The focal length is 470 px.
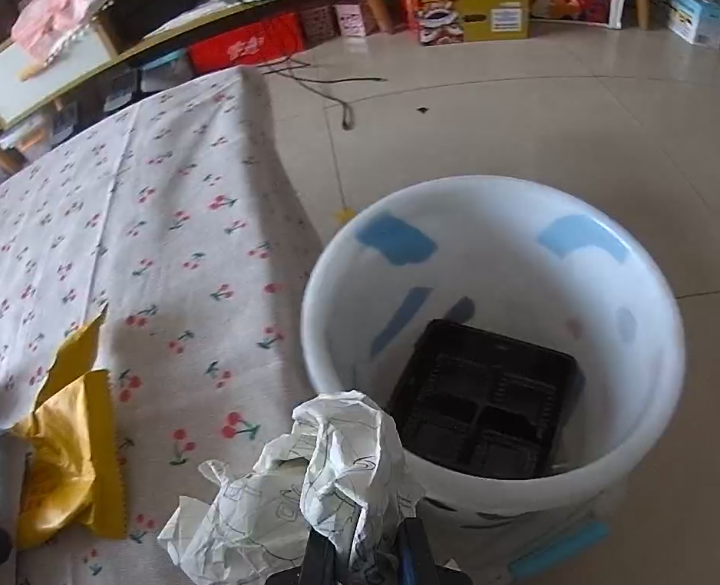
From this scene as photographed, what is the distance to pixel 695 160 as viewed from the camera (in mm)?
711

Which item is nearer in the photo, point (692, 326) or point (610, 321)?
point (610, 321)

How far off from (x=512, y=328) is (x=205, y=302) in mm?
227

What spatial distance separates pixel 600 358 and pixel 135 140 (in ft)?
1.288

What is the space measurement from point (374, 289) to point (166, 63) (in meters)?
1.109

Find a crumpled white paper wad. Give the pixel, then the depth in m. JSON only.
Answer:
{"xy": [319, 487], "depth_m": 0.104}

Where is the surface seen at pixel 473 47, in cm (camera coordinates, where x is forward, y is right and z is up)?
(101.8, 25.9, 61.0)

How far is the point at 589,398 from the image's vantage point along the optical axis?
29.0 cm

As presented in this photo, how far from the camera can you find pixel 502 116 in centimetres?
82.3

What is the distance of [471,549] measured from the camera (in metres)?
0.307

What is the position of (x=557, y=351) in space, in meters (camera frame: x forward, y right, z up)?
(0.321, 0.143, -0.037)

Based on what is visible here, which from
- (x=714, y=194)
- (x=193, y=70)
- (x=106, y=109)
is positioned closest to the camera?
(x=714, y=194)

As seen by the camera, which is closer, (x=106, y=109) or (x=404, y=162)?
(x=404, y=162)

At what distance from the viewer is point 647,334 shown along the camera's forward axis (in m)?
0.219

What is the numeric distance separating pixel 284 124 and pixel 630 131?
66.7cm

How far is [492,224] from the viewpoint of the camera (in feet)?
0.944

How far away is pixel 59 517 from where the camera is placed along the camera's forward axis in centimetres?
16.0

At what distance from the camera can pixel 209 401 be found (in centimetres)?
20.5

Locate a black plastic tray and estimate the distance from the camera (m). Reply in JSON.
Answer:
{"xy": [487, 401], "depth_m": 0.321}

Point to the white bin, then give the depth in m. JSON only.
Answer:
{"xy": [658, 364], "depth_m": 0.197}
